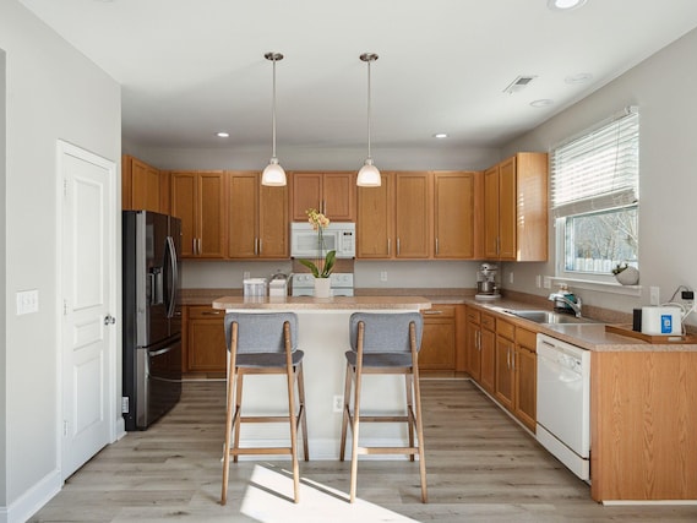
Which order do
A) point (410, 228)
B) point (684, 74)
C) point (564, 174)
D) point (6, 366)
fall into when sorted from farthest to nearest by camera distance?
point (410, 228), point (564, 174), point (684, 74), point (6, 366)

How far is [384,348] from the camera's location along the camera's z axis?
2.72 meters

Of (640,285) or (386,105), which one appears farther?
(386,105)

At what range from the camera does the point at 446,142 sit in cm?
544

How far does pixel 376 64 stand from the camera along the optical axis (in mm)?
3204

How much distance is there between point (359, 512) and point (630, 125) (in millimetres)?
3029

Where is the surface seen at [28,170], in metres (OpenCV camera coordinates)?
(-1.69, -0.48, 2.45)

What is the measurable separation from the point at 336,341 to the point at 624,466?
1801 millimetres

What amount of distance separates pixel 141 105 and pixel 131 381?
2.32 metres

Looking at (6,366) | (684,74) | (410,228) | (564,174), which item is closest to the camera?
(6,366)

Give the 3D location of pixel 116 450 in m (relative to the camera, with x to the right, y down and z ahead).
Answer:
(-1.63, 1.33, 3.29)

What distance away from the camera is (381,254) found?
5.44 metres

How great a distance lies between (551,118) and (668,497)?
10.4ft

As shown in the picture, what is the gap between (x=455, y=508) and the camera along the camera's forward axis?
2.53 meters

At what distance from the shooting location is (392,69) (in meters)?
3.29

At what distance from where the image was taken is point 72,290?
9.51ft

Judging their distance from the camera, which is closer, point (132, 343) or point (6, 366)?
point (6, 366)

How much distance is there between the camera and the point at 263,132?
4.94 m

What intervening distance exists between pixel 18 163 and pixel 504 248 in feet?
13.5

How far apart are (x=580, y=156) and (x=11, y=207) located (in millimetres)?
3940

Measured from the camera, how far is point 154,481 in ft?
9.23

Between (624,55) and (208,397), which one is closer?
(624,55)

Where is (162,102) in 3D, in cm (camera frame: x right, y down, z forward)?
(-157, -134, 395)
